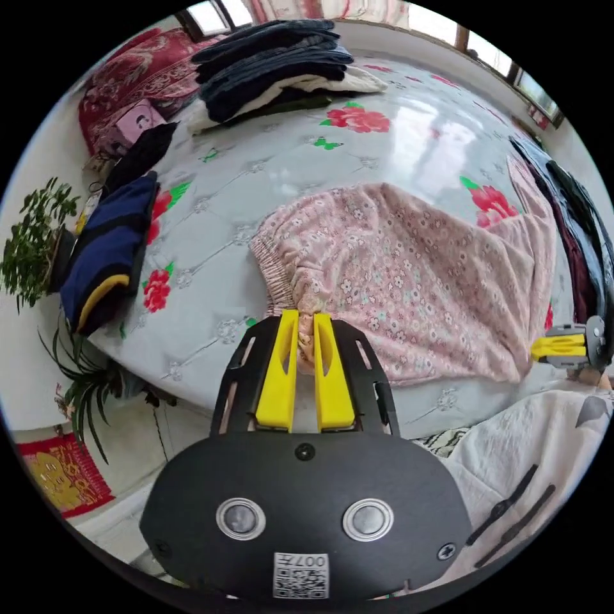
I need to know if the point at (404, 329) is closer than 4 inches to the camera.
no

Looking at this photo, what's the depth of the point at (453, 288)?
199 millimetres

